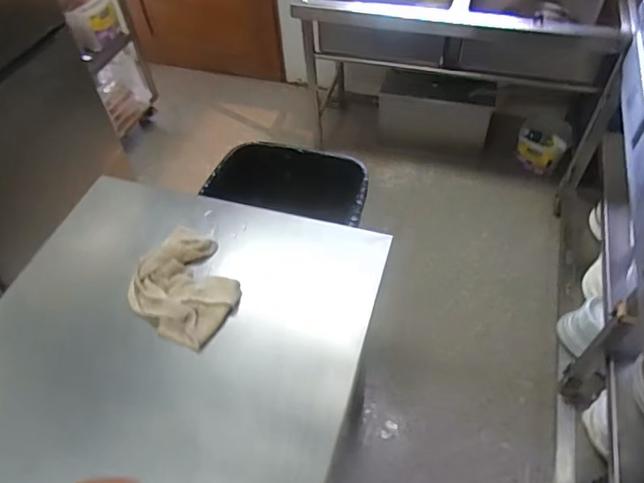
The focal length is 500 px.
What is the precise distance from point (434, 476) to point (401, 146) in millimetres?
1470

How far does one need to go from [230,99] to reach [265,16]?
45.8 centimetres

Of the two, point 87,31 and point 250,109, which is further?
point 250,109

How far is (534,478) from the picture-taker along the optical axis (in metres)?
1.51

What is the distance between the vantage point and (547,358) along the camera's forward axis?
5.837ft

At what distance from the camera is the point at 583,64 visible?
2.22 m

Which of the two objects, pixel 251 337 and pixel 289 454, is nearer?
pixel 289 454

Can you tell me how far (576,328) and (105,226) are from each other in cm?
138.7

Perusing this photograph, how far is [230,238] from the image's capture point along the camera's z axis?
1.04 meters

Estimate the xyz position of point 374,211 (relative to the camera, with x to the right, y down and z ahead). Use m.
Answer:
(0.226, -0.128, 2.155)

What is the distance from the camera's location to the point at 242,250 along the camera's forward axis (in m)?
1.02

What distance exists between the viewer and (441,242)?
2049 millimetres

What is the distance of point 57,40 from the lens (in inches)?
60.72

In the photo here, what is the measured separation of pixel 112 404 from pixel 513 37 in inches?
79.28

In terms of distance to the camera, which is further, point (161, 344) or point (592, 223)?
point (592, 223)

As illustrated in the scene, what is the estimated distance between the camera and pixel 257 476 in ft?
2.50

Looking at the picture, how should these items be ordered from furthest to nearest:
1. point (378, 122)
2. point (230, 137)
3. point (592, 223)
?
point (230, 137) > point (378, 122) > point (592, 223)

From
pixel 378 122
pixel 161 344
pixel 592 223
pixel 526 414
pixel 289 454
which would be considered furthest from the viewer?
pixel 378 122

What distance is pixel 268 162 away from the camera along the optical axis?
143.2 centimetres

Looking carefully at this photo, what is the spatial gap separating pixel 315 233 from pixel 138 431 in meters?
0.49

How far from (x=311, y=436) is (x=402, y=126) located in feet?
5.94

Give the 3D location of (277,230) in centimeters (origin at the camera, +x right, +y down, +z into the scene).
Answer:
(-9.5, -2.3, 105.8)

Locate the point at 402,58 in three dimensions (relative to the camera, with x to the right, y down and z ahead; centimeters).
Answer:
(32.1, -73.3, 200.0)
